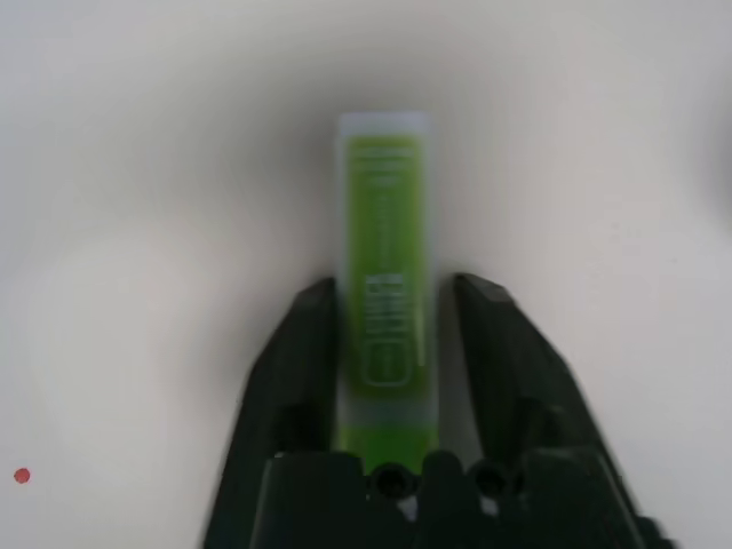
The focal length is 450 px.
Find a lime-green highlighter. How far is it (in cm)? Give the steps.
Position in the image: (387, 411)
Edges: (339, 293), (435, 292)
Apparent span = √((435 - 339)² + (293 - 292)²) = 96 px
Real span ≈ 2.2 cm
Distance = focal length · real span / apparent span = 450 · 2.2 / 96 = 10.3 cm
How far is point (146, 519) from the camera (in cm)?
11.7
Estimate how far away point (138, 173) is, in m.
0.12
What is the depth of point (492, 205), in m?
0.11
